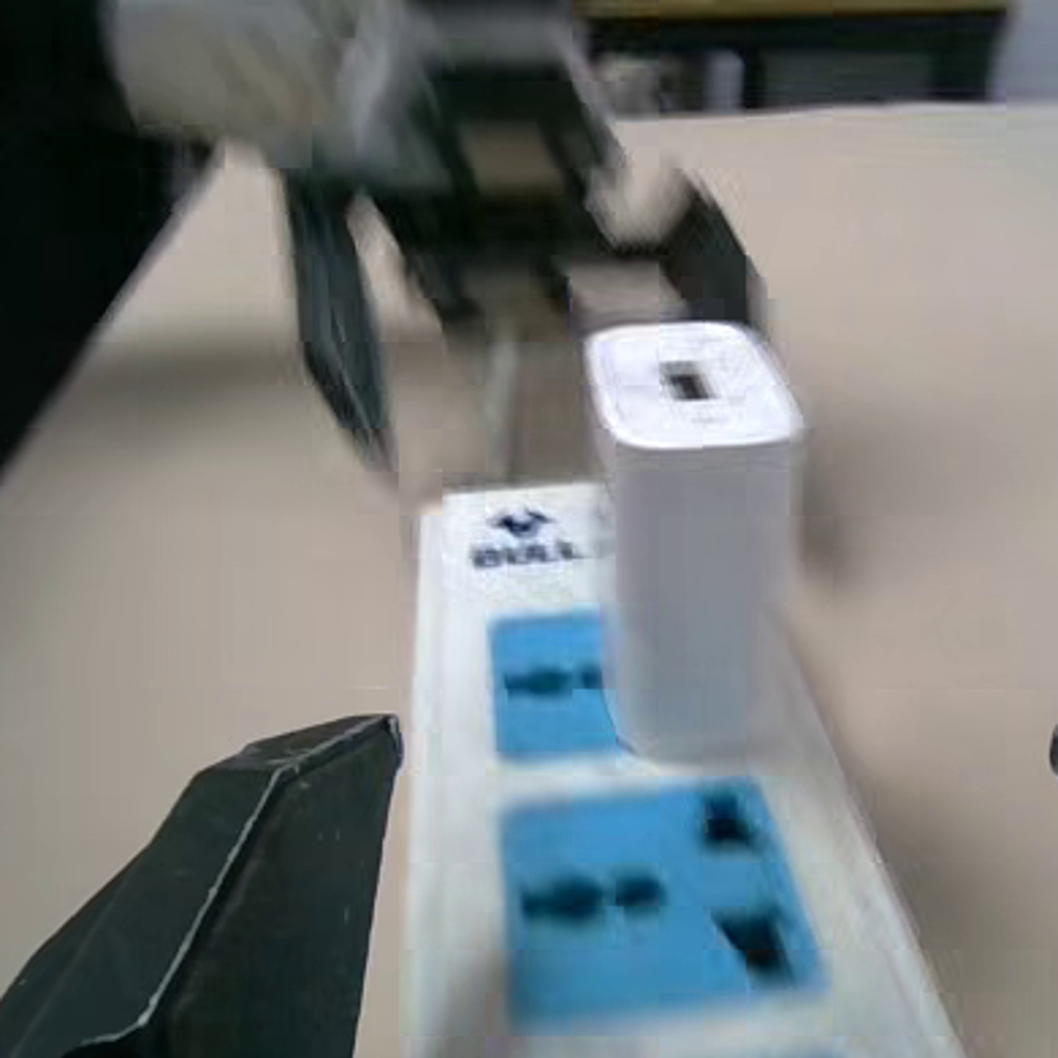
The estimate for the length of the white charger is 60 mm.
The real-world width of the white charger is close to 23 mm.
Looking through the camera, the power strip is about 118 mm away.
